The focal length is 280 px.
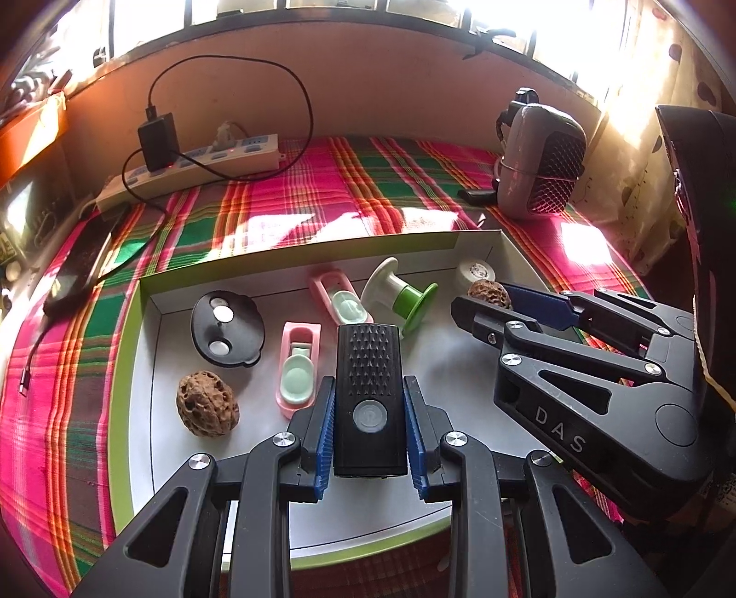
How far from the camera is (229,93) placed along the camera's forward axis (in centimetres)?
27.8

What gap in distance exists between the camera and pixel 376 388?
0.11 m

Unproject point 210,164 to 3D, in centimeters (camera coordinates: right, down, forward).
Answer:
(-17.7, -16.6, 25.2)

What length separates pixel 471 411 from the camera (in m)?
0.14

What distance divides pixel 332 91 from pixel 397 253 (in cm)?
33.1

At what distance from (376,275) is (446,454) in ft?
0.32

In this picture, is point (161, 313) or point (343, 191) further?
point (343, 191)

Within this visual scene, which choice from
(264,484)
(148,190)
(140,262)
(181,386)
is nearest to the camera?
(264,484)

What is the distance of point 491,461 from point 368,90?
1.505 ft

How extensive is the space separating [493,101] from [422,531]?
1.846 ft

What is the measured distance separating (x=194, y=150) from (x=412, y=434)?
1.319ft

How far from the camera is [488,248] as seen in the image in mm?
192

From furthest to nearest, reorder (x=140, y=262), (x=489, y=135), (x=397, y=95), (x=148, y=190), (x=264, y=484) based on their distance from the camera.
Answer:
1. (x=489, y=135)
2. (x=397, y=95)
3. (x=148, y=190)
4. (x=140, y=262)
5. (x=264, y=484)

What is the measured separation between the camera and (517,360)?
85mm

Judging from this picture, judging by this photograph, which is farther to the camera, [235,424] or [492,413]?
[492,413]

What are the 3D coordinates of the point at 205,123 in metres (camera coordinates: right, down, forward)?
(-0.242, -0.282, 0.300)

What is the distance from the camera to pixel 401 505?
106 millimetres

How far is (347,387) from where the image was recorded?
0.11 metres

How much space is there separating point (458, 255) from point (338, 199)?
0.13 metres

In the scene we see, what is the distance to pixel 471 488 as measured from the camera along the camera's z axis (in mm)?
57

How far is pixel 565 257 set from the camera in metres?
0.24

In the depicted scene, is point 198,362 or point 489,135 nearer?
point 198,362

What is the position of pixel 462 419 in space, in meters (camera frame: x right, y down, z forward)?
(0.049, 0.056, 0.134)
